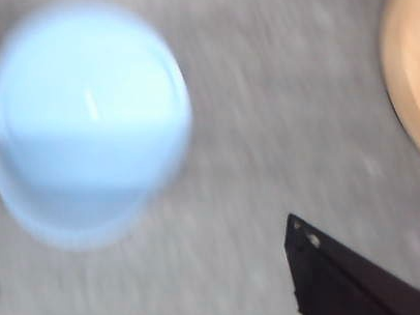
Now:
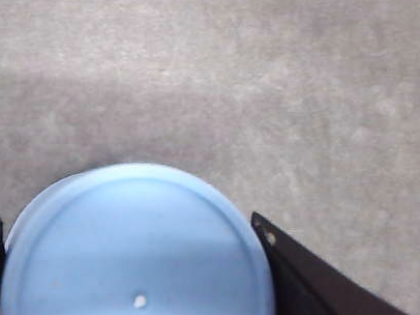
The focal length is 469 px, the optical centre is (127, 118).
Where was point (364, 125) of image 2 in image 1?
[302, 32]
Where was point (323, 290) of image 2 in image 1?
on the gripper
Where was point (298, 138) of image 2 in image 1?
[245, 44]
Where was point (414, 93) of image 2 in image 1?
[346, 5]
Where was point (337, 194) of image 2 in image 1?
[277, 89]
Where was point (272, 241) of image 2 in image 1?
on the gripper
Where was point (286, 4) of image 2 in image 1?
out of view
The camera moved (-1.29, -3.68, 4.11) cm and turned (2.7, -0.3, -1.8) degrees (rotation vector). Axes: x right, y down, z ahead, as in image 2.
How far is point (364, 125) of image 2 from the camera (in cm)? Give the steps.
Same point in image 1: (302, 32)
Lens distortion: small
Without the rotation = (302, 32) rotated by (-2.7, 0.3, 1.8) degrees = (306, 60)
Parallax in y = 60 - 125 = -65 px
Pixels from centre = 60 - 118 = -58 px
Depth = (focal length * move down - pixels from centre * move ahead) / parallax = (469 * (-3.68) - (-58) * 4.11) / (-65) = (-1725.92 - (-238.38)) / (-65) = -1487.54 / (-65) = 22.9 cm
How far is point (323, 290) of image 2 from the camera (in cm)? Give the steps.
Same point in image 1: it moves with the camera, so can't triangulate
Depth ~ 8.8 cm
